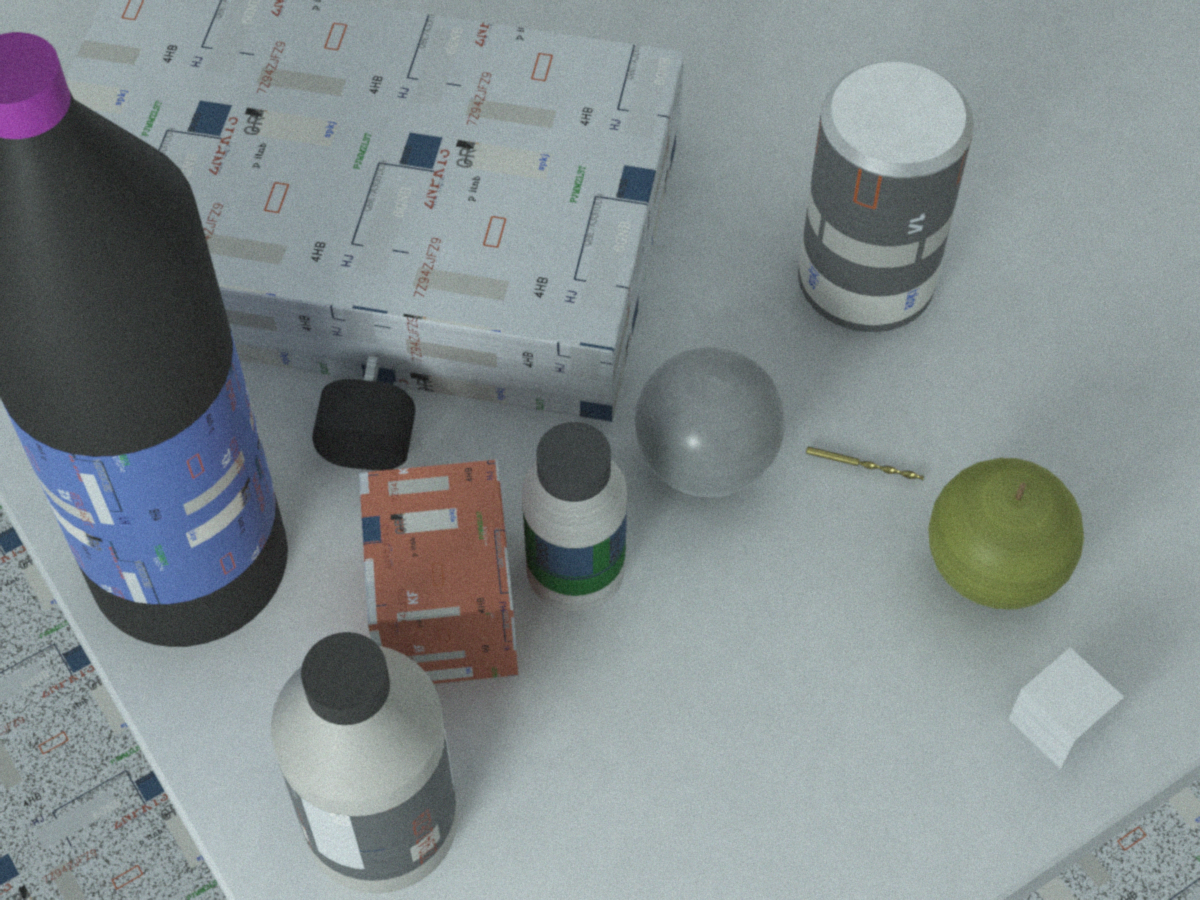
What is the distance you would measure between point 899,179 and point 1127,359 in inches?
6.65

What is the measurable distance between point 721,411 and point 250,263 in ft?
0.739

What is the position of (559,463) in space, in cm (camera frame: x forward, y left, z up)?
(78.0, 1.6, -0.5)

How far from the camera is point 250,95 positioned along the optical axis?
0.935 meters

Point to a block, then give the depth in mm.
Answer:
[1065, 707], 796 mm

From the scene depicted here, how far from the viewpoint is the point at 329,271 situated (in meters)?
0.879

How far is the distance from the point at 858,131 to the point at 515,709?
0.940 ft

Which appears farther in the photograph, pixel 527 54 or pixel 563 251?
pixel 527 54

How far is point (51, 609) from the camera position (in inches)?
73.01

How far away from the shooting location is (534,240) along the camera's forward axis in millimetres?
889

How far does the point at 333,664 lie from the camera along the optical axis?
0.684 metres

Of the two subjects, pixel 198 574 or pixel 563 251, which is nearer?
pixel 198 574

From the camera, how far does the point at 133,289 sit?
0.648 metres

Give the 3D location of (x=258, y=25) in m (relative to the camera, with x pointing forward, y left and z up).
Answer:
(0.960, 0.167, 0.208)

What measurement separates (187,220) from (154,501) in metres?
0.127

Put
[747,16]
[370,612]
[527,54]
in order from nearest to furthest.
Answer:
[370,612], [527,54], [747,16]

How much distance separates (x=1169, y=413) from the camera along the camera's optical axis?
0.908 meters

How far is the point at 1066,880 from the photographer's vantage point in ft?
5.623
